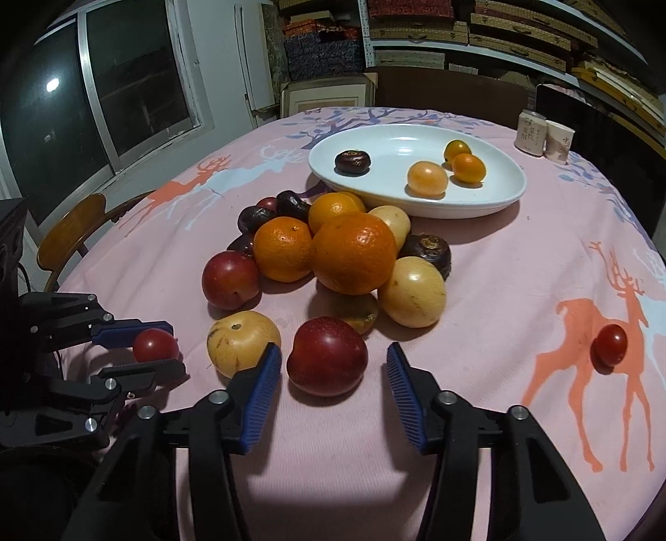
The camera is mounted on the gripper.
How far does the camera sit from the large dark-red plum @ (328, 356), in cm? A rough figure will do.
Somewhere near 11 cm.
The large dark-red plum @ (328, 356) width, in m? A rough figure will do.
It's about 0.03 m across.
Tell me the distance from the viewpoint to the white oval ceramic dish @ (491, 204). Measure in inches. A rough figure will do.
7 in from the camera.
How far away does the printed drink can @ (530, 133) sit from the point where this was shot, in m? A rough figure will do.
The depth is 0.32 m.
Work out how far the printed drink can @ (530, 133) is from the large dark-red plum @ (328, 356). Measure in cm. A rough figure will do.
About 55 cm.
